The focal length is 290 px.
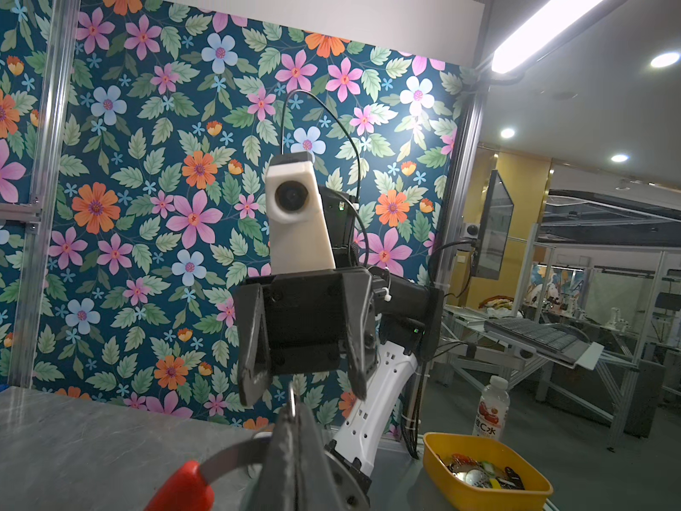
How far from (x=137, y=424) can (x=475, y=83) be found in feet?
3.620

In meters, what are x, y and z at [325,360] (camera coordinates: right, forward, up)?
(-0.013, 0.215, -0.074)

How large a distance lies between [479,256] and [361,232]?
267 millimetres

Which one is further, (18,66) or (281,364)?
(18,66)

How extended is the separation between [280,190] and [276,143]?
58.3 centimetres

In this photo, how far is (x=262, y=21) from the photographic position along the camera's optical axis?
693 mm

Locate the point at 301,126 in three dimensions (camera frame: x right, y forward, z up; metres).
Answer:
(-0.107, 0.721, 0.307)

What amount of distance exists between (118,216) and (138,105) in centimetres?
26.6

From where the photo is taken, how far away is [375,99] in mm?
752

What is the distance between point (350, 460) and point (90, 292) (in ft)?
2.366

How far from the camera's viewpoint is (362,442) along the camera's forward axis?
458 millimetres

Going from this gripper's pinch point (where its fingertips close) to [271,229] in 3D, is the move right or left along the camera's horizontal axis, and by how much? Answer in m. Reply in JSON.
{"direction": "left", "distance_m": 0.039}

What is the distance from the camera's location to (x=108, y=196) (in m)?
0.644

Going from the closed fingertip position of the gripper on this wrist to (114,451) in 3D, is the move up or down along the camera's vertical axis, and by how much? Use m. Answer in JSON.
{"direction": "down", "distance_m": 0.311}

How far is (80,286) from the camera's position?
0.642 metres

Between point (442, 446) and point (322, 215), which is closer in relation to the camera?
point (322, 215)

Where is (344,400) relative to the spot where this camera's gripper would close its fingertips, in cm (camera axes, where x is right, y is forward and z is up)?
(2.0, 69.3, -31.7)

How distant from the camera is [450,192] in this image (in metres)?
0.785

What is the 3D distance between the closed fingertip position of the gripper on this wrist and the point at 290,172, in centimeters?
14.1

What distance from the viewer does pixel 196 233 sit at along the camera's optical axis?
69.0 cm

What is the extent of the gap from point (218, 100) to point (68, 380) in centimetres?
78.7

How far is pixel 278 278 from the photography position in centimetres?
21.1

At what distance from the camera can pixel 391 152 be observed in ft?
2.517

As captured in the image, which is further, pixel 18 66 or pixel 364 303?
pixel 18 66

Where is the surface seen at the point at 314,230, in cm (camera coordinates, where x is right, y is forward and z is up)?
(-2.2, 21.7, 1.8)

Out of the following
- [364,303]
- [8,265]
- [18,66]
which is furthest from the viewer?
[8,265]

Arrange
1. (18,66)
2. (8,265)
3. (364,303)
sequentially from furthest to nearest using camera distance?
(8,265), (18,66), (364,303)
